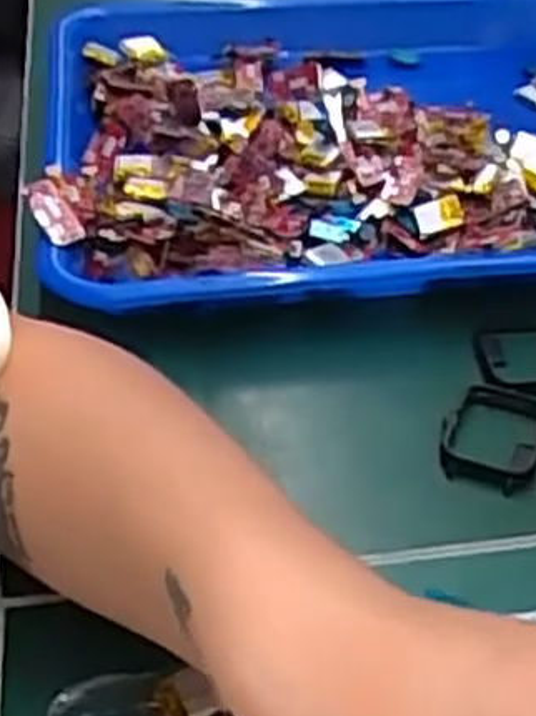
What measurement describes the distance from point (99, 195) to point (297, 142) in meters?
0.117

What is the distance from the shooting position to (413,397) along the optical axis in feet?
1.438

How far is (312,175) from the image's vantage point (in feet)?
1.822

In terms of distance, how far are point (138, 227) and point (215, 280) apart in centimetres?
4.6

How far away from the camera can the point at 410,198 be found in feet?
1.693

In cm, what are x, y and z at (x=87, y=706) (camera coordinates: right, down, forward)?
(-5.4, 10.4, 33.4)

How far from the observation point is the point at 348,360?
1.540 ft

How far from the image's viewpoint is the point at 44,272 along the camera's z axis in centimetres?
48.5

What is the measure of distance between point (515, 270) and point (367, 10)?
0.856ft

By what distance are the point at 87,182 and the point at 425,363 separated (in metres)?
0.175

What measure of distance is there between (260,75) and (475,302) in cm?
20.3

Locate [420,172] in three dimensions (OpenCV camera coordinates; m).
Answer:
(0.071, -0.086, 0.524)

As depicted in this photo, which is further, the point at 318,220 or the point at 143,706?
the point at 318,220

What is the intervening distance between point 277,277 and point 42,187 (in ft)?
0.355

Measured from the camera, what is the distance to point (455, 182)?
51.2 centimetres

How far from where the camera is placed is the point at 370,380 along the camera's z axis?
0.458m

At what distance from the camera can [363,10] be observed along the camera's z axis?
664 millimetres

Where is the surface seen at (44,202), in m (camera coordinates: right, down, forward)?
(-0.093, -0.065, 0.489)

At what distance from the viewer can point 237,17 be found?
2.294 ft
